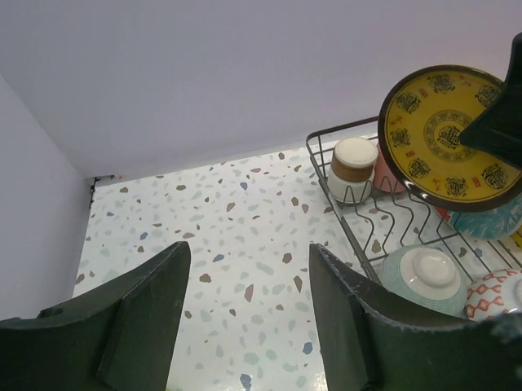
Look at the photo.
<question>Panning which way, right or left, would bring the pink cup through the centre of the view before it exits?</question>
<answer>Right.</answer>
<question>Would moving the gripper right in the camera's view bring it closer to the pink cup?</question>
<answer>Yes.</answer>
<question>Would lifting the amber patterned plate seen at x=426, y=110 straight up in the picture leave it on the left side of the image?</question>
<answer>No.</answer>
